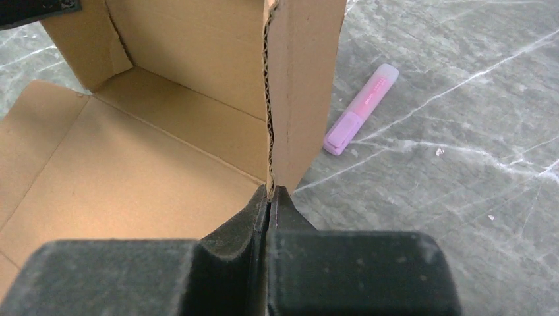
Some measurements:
the pink highlighter at (350, 122) width estimate (millimeters) = 23
estimated depth of the pink highlighter at (350, 122) (millimeters) = 291
depth at the paper box at (138, 161) (millimeters) = 284
